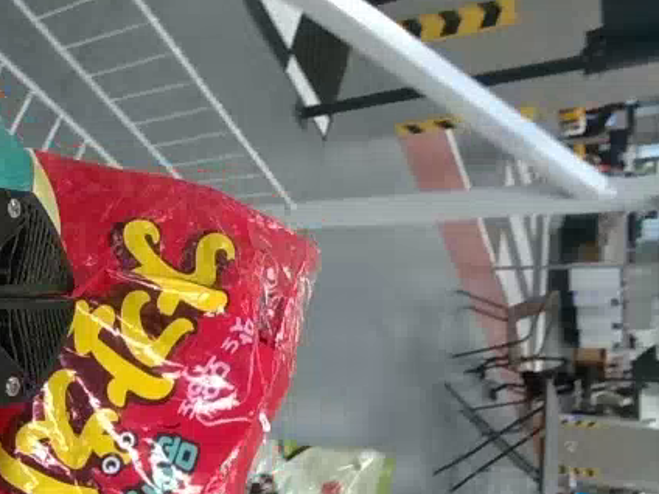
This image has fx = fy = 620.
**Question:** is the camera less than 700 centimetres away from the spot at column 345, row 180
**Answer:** yes

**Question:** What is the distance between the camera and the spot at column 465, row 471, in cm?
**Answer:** 447.6 centimetres

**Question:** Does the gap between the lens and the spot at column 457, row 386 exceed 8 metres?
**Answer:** no

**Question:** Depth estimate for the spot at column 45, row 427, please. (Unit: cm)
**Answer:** 14.0 centimetres

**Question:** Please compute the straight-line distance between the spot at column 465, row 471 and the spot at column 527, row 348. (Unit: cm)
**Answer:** 117.4 centimetres

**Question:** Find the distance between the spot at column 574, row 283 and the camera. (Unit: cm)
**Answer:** 556.8 centimetres

